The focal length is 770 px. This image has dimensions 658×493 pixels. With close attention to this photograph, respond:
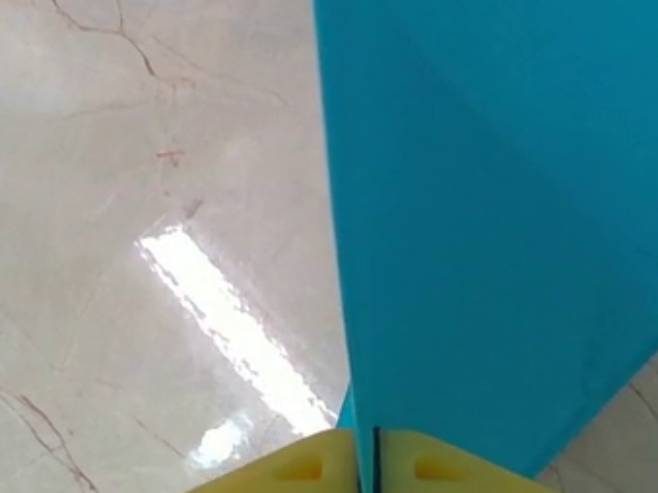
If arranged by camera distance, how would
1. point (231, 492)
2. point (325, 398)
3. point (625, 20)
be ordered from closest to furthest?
1. point (231, 492)
2. point (625, 20)
3. point (325, 398)

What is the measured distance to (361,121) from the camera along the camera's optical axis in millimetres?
117

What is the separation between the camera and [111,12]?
144 mm

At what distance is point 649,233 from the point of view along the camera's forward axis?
106 mm

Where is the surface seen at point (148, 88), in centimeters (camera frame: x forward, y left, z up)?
(14.0, 3.3, 2.9)

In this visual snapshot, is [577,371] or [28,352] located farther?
[28,352]

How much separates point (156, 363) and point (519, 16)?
8.5 centimetres

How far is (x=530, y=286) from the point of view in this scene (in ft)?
0.35

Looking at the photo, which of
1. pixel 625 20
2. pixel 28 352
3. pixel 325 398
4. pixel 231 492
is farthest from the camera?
pixel 28 352

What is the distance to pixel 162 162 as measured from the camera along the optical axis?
0.456 ft

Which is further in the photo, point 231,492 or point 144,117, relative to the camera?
point 144,117

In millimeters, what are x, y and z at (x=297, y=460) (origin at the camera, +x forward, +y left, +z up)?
(83, 3, -23)

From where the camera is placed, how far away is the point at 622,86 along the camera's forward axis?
106 mm

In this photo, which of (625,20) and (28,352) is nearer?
(625,20)

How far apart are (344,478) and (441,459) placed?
0.43 inches

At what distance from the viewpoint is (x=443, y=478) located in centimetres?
7.9

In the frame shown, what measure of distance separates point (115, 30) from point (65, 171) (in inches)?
1.13

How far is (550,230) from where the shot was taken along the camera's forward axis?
107mm

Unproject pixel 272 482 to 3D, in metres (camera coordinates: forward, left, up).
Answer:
(0.079, 0.006, -0.023)

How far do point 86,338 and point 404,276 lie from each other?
65 mm

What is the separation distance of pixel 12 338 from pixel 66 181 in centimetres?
3.2

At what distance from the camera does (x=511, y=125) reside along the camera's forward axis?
0.364 feet

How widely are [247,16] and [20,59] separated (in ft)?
0.17
